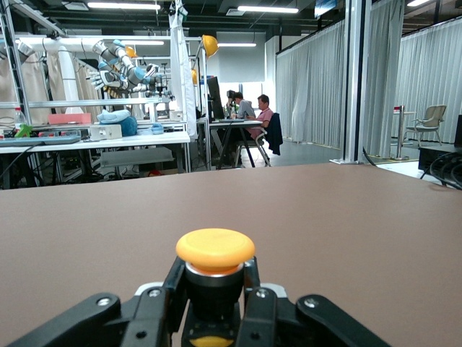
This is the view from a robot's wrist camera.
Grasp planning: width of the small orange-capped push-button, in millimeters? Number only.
35
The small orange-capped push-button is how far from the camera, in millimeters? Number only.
119
